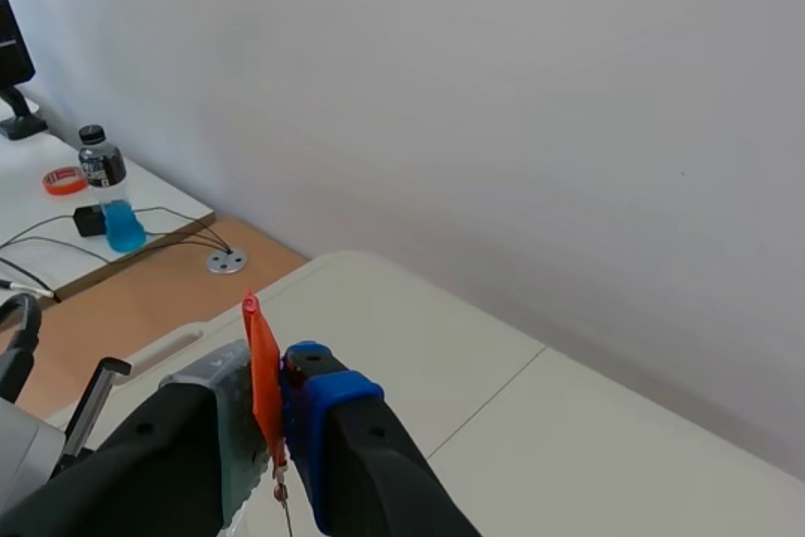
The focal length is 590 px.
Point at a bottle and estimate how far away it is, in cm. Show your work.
Pixel: (102, 159)
Endpoints: (89, 126), (133, 250)
Apparent size = sqrt((133 - 89)^2 + (250 - 126)^2) = 132 px
Actual size ≈ 22.7 cm
Depth = focal length * actual size / apparent size = 590 * 22.7 / 132 = 101.5 cm
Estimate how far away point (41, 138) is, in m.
1.441
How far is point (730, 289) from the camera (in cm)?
55.7
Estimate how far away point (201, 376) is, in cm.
10.8
